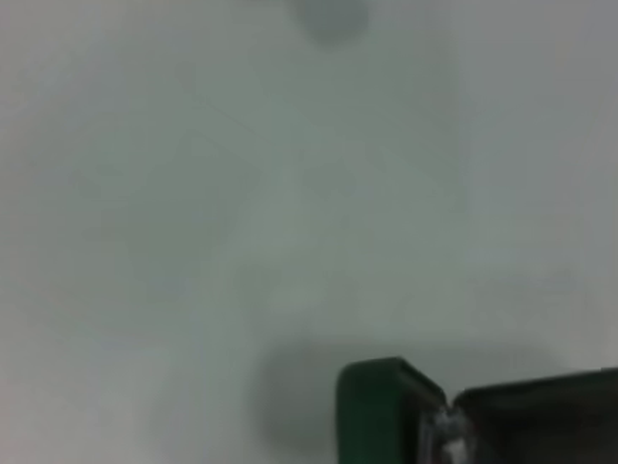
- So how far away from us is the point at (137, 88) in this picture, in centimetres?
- ~29.4cm
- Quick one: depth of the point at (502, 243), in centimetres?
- ~31.9cm
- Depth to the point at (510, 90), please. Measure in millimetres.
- ~346mm
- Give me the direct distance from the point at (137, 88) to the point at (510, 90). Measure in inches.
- ~5.8in
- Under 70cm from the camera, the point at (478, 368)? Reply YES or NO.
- YES
